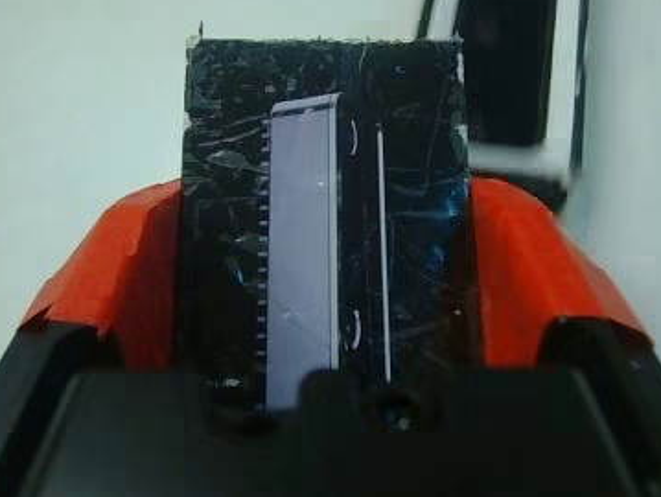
**Question:** Work out how far the lid at (319, 197) is from the camera's viewpoint. Round it.
**Answer:** 4 inches

**Question:** how far behind pixel (91, 348), depth-wise, is pixel (214, 315)? Round it.
**Answer:** 1 inch

**Question:** From the camera, how far is pixel (347, 319)? Round it.
**Answer:** 4 inches

